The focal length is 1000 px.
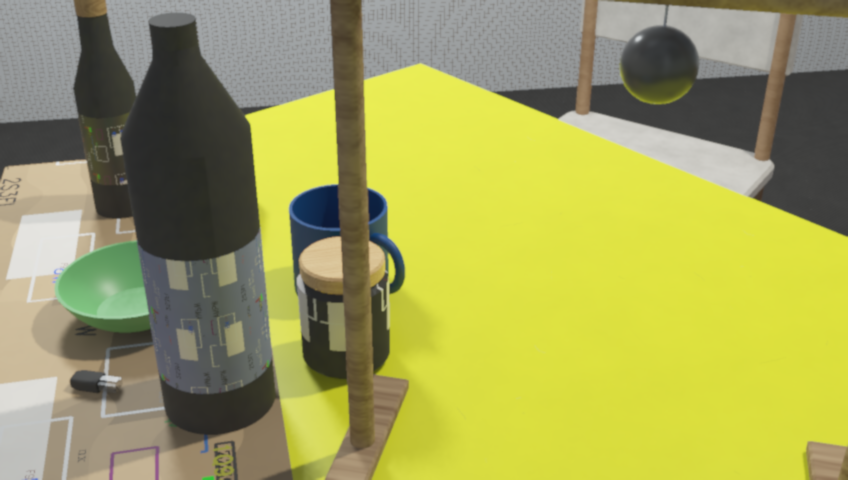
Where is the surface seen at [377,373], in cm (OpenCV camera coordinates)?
(-3.9, 11.1, 83.1)

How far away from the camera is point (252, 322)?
28.96 inches

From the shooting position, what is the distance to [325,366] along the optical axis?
2.670 ft

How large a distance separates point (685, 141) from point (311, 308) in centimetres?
134.0

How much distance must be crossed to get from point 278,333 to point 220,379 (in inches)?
5.66

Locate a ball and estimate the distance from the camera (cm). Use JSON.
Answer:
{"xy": [659, 64], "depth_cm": 53.0}

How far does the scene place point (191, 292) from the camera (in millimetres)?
699

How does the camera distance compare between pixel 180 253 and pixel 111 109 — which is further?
pixel 111 109

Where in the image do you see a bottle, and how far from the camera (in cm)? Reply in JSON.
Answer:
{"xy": [102, 108], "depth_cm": 99.7}

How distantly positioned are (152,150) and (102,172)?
0.414 meters

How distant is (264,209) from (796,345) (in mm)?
552

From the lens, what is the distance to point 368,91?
1375mm

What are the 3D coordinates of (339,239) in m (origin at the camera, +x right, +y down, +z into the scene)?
(-0.070, 0.000, 0.825)

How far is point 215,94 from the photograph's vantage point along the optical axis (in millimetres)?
660

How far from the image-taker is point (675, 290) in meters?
0.941

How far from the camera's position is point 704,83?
349.4cm

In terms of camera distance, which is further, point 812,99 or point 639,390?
point 812,99

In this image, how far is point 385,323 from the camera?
81.7 cm

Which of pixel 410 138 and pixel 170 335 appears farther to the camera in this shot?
pixel 410 138
